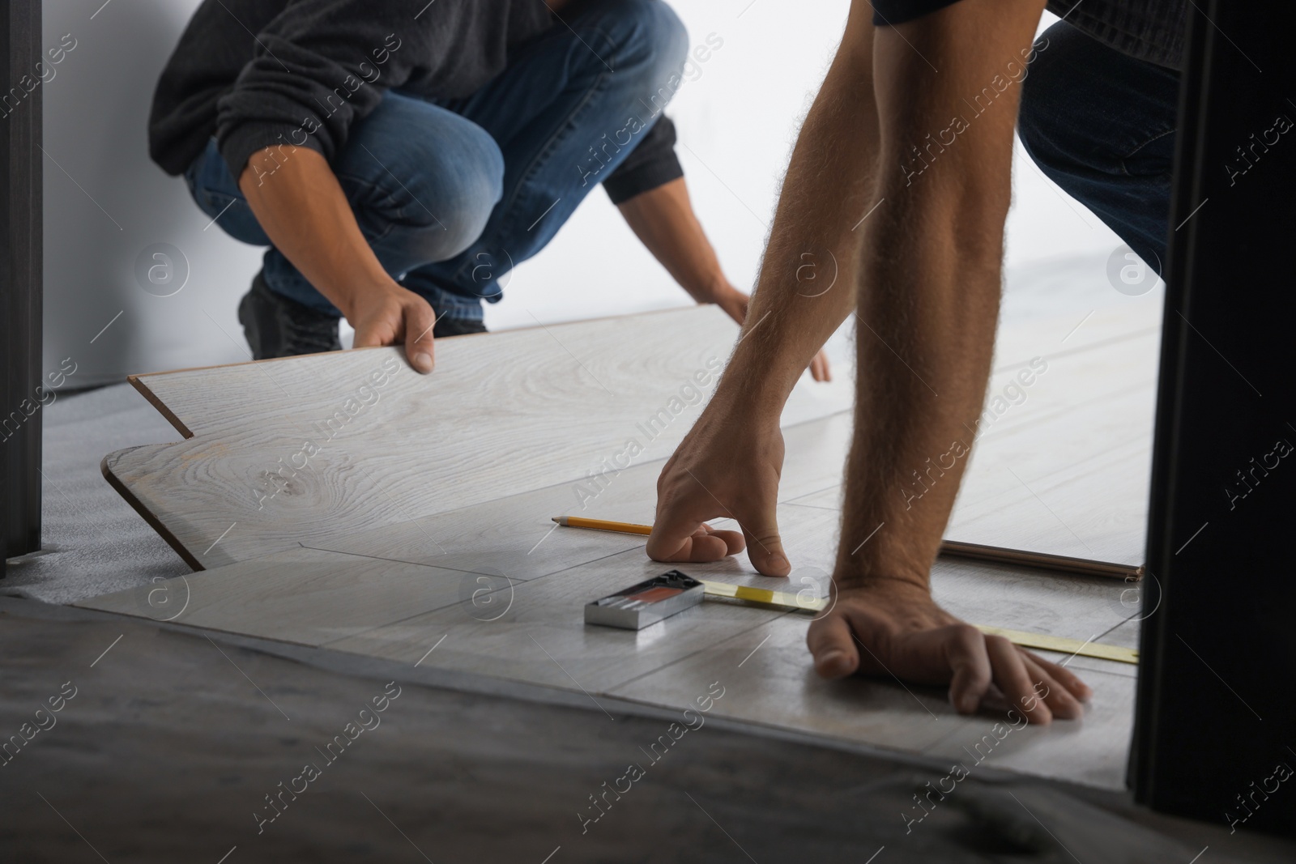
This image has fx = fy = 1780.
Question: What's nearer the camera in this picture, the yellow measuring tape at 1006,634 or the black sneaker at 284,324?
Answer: The yellow measuring tape.

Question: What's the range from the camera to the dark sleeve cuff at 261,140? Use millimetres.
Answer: 1862 millimetres.

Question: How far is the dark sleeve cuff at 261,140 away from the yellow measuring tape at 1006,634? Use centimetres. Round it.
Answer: 96 centimetres.

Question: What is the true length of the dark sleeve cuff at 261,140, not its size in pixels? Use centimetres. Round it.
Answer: 10 centimetres.

